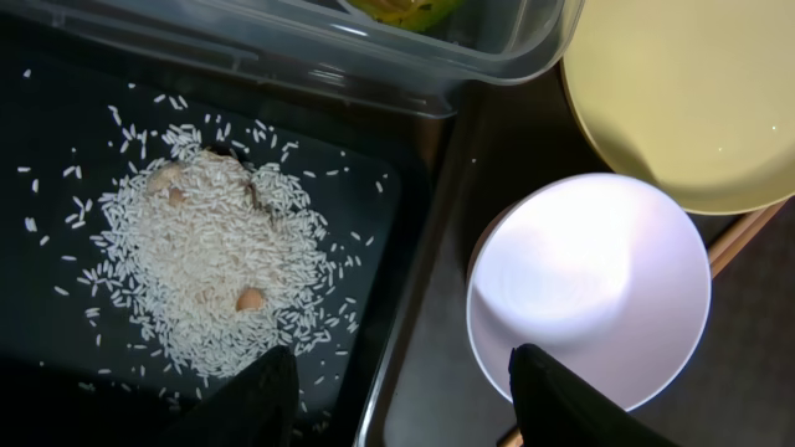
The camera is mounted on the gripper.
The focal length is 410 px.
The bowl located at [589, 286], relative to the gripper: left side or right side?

For alignment with the bowl located at [589, 286], the direction of travel is right.

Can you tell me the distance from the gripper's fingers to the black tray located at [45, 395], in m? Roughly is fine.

From the end effector fingertips to the black tray located at [45, 395] it is 0.23 meters.

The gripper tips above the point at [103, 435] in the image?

Yes.

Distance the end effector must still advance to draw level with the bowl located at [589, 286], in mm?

Counting only the direction the gripper points, the bowl located at [589, 286] is ahead of the jaw tips by 123 millimeters.

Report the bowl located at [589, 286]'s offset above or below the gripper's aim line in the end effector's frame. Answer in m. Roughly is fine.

The TCP, moving up or down in the gripper frame to center on the bowl located at [589, 286], needs to go 0.06 meters down.

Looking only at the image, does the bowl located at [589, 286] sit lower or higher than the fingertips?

In the image, the bowl located at [589, 286] appears higher than the fingertips.

